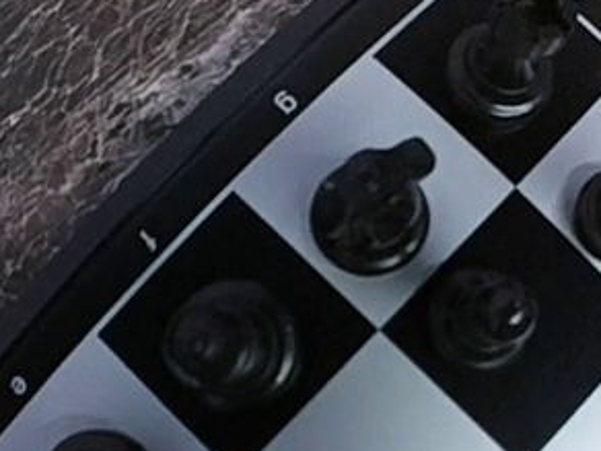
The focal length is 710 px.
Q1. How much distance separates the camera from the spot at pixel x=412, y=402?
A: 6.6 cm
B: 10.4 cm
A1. B

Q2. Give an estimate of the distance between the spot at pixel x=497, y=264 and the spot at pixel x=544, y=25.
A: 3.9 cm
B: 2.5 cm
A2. A

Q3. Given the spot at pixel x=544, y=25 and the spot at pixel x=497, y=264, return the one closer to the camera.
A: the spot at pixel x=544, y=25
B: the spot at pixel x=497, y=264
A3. A

